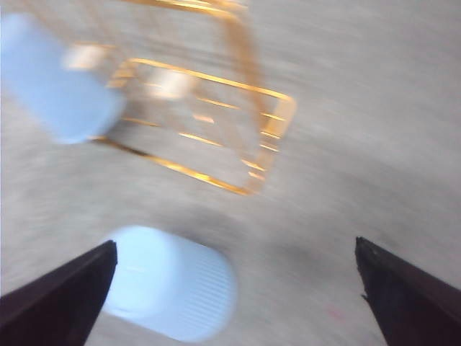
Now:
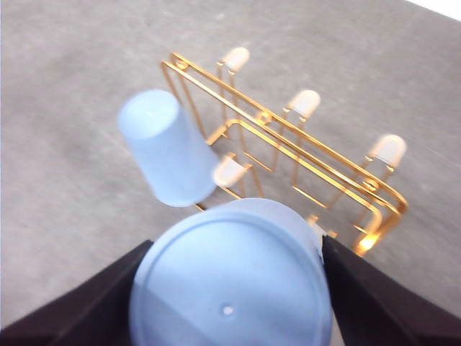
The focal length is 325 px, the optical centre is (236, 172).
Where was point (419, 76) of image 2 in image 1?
out of view
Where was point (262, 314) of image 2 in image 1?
out of view
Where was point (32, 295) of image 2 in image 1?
out of view
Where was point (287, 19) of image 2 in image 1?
out of view
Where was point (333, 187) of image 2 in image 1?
[244, 90]
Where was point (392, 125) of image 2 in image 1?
[290, 22]
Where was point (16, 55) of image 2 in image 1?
out of view
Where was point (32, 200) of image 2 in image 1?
out of view
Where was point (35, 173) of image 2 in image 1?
out of view
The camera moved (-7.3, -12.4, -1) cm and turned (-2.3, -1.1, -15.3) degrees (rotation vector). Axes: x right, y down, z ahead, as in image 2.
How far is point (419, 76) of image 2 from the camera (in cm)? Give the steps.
Same point in image 1: out of view, so can't triangulate
Estimated depth ≈ 45.1 cm
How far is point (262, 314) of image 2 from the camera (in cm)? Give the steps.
Same point in image 1: out of view, so can't triangulate
Estimated depth ≈ 8.7 cm
